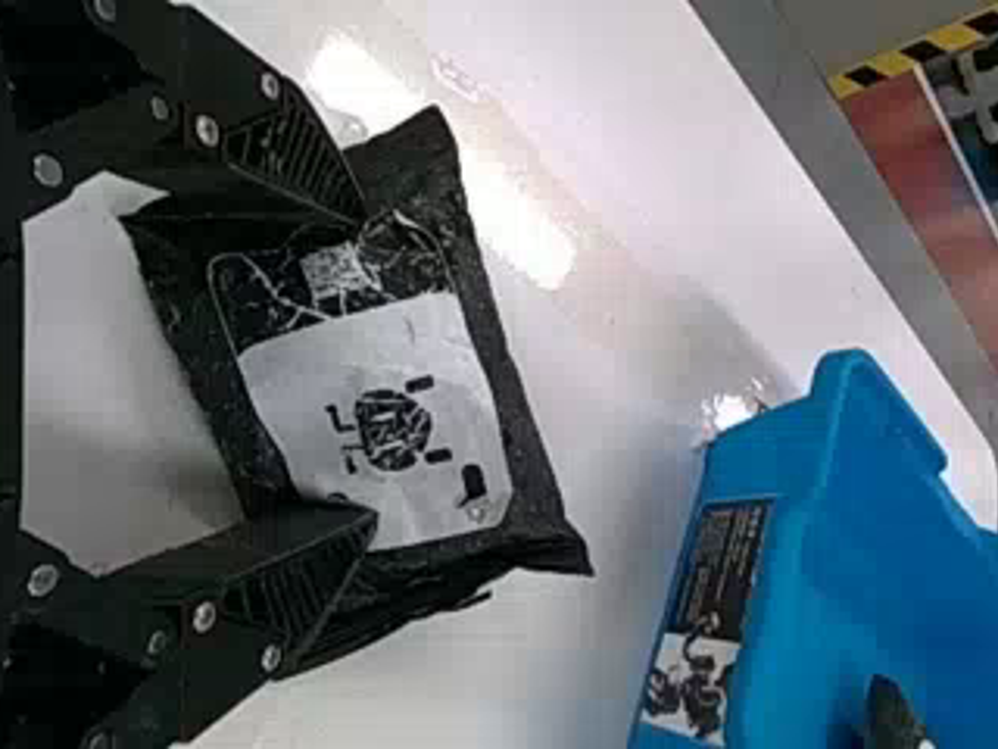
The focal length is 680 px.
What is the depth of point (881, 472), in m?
0.330
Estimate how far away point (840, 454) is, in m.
0.321
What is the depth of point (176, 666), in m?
0.104
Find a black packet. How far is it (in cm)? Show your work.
Position in the image: (335, 335)
Endpoints: (218, 439), (505, 343)
Size in the image = √((505 - 218)² + (439 - 343)²) = 303 px
Actual size ≈ 7.7 cm
Depth = focal length × actual size / size in the image = 680 × 7.7 / 303 = 17.3 cm
